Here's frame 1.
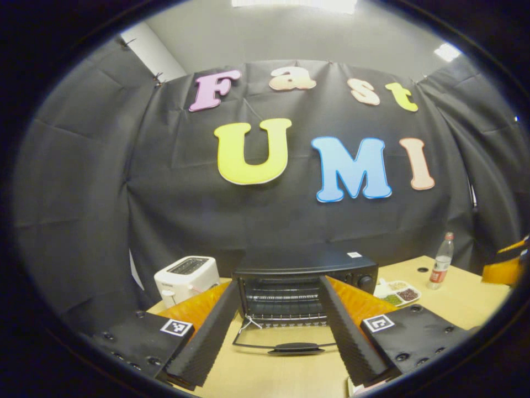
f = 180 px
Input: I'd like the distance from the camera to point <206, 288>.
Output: 44.6 centimetres
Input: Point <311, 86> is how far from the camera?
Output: 75.3 centimetres
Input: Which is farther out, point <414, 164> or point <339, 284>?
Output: point <414, 164>
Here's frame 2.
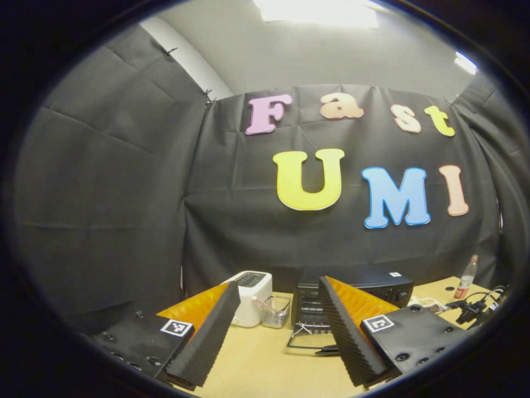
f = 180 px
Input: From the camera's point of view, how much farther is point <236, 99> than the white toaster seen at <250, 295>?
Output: 69.4 centimetres
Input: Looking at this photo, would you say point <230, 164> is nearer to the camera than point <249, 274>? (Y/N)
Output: N
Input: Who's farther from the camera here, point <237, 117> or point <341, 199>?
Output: point <237, 117>
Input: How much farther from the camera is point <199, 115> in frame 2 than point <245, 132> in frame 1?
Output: 35.1 centimetres
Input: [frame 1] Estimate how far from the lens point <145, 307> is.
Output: 60.5 centimetres
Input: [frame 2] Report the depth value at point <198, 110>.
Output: 107.6 centimetres
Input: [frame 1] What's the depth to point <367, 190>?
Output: 66.8 centimetres
